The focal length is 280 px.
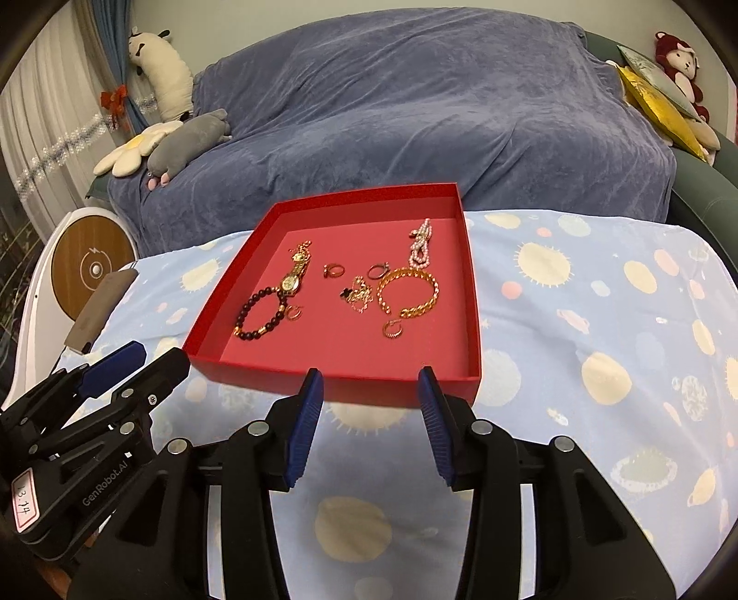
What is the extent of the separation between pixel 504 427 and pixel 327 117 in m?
1.05

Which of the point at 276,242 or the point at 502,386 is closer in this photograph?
the point at 502,386

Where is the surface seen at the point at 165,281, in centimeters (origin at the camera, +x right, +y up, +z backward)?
(-33.0, 3.0, -37.5)

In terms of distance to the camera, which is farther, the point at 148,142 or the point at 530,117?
the point at 148,142

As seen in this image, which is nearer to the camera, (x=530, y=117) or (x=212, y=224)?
(x=530, y=117)

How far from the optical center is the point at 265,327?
0.27m

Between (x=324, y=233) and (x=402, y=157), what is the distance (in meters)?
0.45

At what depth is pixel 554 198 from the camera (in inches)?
24.86

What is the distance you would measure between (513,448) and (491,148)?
2.481 feet

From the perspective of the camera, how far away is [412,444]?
17.5 centimetres

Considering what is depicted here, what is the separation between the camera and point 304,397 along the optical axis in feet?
0.31

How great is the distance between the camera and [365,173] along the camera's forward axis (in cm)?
71.0

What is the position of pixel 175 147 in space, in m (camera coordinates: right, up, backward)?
(-0.789, 0.623, -0.835)

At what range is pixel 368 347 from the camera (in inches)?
9.23

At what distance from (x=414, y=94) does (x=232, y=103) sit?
3.009ft

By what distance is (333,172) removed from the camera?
0.72 meters

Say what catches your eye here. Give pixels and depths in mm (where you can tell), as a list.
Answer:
- pearl string [421, 246]
- clover necklace [356, 293]
- gold watch [293, 278]: 296 mm
- red tray [472, 296]: 198 mm
- gold bangle [407, 292]
- dark bead bracelet [259, 315]

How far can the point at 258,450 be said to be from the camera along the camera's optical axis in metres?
0.07
